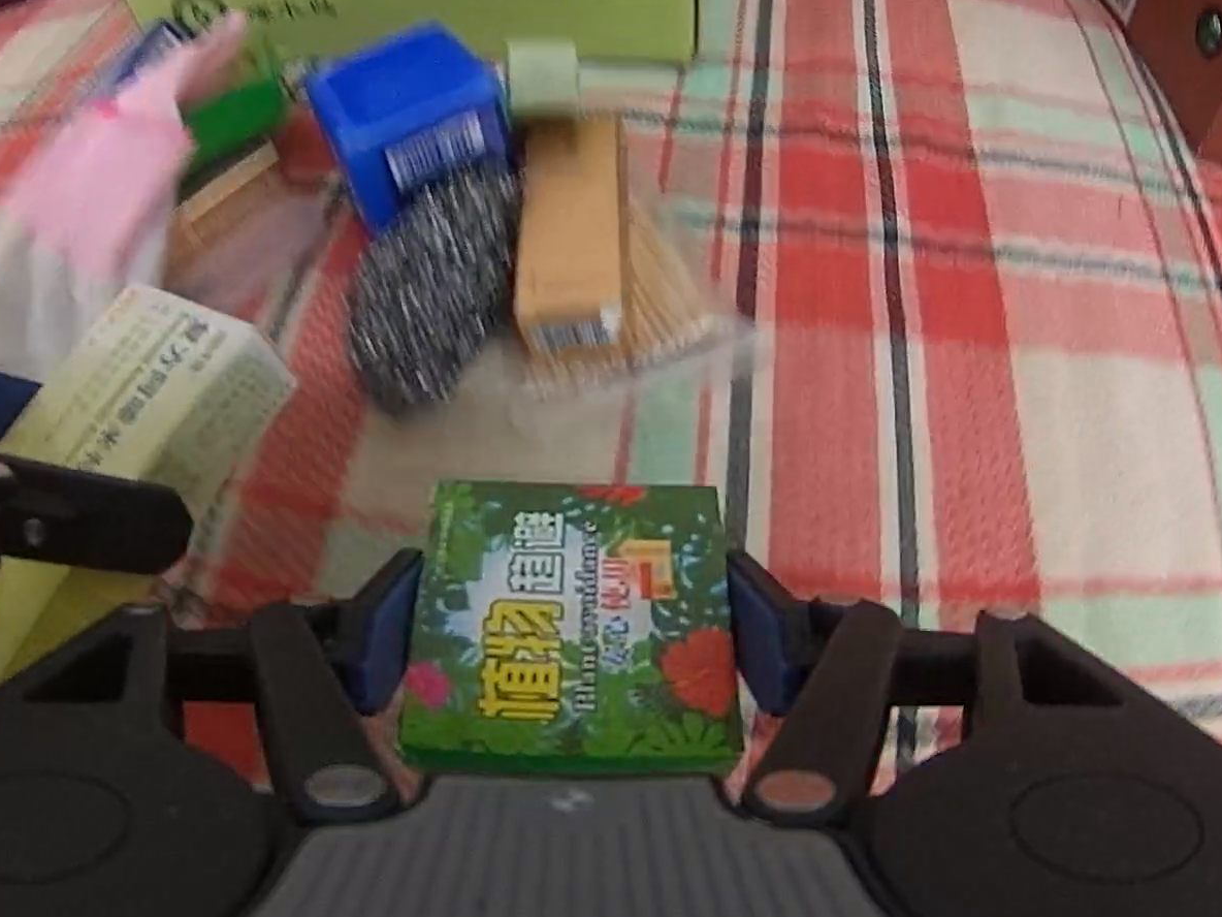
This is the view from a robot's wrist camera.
Is the tan box @ x=569, y=257 narrow enough relative to a 0.06m gripper opening? Answer yes or no. Yes
For the tan box @ x=569, y=257 to reach the green floral box @ x=569, y=630, which depth direction relative to the camera is needed: farther or closer? Closer
With the tan box @ x=569, y=257 as the fixed target, is the green floral box @ x=569, y=630 moved down or up in the image? Up
